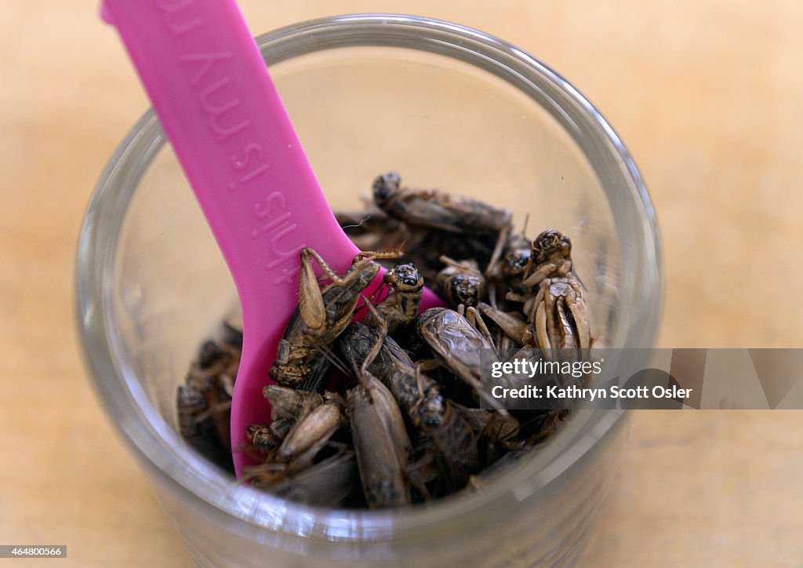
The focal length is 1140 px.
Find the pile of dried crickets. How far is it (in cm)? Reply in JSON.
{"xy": [397, 357], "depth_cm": 13.9}
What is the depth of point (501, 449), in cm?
13.3
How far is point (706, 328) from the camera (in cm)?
17.7
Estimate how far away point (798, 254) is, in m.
0.18
